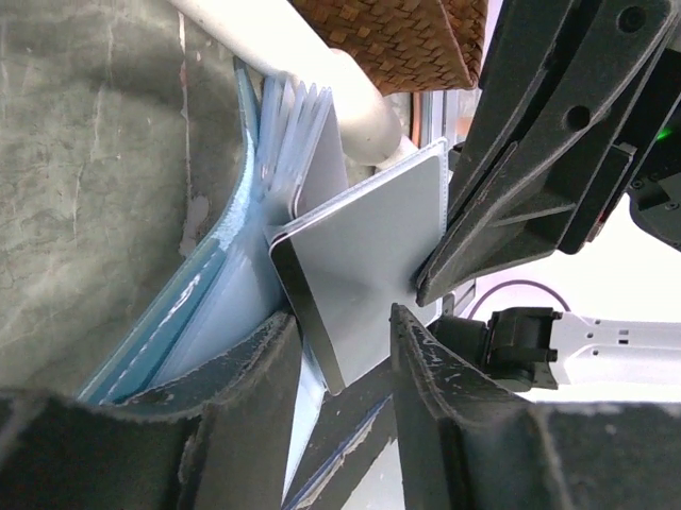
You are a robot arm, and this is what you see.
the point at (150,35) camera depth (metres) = 0.18
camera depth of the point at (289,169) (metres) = 0.13
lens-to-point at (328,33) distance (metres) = 0.27
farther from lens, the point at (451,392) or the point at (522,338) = point at (522,338)
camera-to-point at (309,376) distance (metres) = 0.16
